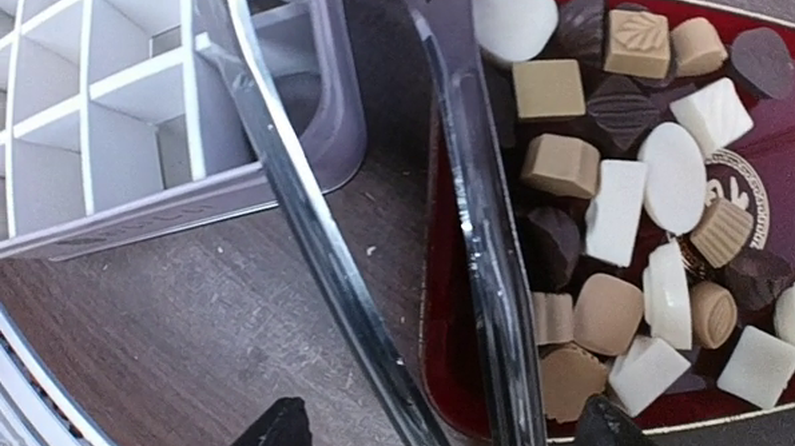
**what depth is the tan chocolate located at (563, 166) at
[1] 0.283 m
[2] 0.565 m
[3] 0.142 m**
[3]

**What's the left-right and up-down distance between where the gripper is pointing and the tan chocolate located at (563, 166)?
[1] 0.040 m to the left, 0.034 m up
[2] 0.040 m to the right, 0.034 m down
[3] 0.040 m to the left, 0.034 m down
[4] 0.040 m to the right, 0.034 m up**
[4]

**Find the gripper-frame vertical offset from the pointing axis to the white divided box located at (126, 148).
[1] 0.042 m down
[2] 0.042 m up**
[2]

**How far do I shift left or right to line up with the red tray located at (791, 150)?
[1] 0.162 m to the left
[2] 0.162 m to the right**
[2]

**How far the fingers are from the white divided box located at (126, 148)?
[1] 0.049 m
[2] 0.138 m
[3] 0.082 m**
[2]

